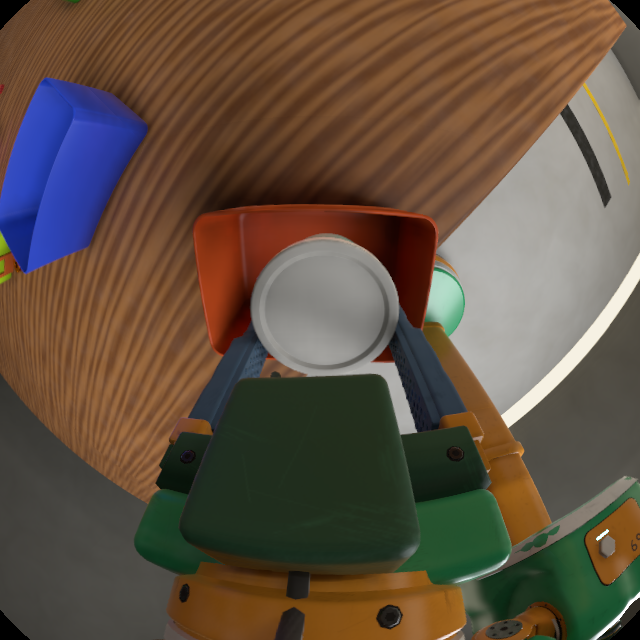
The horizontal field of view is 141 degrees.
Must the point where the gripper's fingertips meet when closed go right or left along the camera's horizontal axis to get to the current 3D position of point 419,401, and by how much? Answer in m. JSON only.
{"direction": "right", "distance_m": 0.031}

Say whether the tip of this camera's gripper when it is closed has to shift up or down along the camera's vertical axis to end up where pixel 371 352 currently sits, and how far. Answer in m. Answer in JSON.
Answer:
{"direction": "down", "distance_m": 0.019}

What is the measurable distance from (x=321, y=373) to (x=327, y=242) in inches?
2.70

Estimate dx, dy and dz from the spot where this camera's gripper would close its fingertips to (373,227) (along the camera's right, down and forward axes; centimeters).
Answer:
(5.5, -10.2, 10.7)

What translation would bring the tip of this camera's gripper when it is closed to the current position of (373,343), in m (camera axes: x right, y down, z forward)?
(0.022, 0.014, -0.038)

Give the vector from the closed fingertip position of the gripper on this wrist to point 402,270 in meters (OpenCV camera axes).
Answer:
(0.083, -0.051, 0.097)

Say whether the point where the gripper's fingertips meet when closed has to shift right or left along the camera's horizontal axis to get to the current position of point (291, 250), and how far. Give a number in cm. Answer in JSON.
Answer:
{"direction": "left", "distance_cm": 1.7}

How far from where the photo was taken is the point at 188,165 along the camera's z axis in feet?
0.808

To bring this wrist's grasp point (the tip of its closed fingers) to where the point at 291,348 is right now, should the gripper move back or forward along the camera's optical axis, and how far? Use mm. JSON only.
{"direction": "back", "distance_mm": 35}

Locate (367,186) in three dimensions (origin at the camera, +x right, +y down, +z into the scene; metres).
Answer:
(0.052, -0.147, 0.258)

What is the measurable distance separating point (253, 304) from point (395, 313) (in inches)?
2.68

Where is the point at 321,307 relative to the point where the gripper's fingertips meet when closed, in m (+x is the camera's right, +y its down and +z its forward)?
(-0.004, -0.004, -0.046)

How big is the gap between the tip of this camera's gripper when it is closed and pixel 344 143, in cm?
20.2

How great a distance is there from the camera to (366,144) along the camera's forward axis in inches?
9.28

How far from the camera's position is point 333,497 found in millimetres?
27

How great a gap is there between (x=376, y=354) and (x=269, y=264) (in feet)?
0.227

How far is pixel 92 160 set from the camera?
0.171 meters

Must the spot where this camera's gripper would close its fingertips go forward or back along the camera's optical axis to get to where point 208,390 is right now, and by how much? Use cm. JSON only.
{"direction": "back", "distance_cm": 7.3}

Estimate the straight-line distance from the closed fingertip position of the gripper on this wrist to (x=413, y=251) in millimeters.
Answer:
119

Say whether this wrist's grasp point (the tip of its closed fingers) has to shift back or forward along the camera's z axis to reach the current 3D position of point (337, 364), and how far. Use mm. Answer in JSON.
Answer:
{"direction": "back", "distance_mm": 32}
